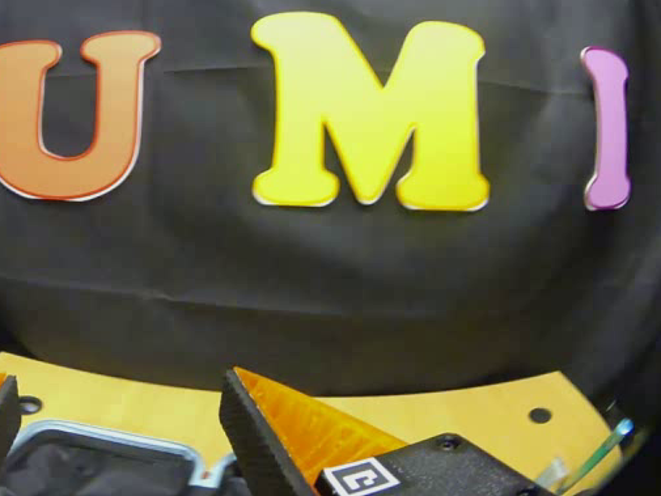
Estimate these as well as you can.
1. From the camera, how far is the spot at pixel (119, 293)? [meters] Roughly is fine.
0.56 meters
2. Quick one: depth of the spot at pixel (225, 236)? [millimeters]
555 millimeters
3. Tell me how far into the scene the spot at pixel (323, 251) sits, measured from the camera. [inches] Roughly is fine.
23 inches
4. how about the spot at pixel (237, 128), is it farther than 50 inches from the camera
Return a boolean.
false
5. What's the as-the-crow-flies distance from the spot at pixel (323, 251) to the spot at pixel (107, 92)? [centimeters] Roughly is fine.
40 centimeters
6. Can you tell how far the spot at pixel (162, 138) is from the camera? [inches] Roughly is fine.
20 inches
